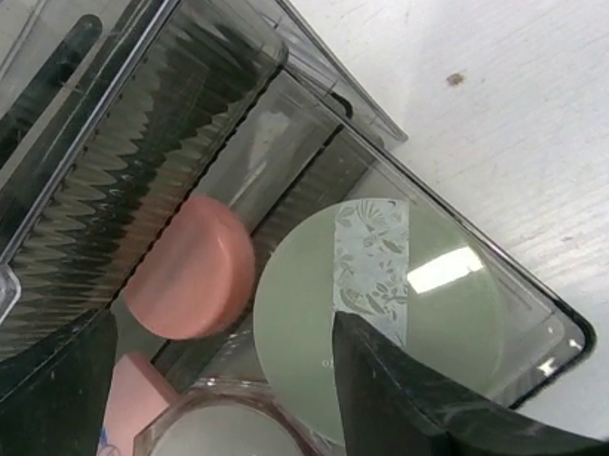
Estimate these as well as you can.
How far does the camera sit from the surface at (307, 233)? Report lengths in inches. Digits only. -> 7.3
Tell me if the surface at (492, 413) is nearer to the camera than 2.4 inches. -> no
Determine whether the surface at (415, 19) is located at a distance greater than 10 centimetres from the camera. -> yes
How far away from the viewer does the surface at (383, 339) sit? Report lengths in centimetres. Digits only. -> 11.8
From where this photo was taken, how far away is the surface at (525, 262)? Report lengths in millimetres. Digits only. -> 241
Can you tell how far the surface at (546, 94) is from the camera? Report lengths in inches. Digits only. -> 9.7
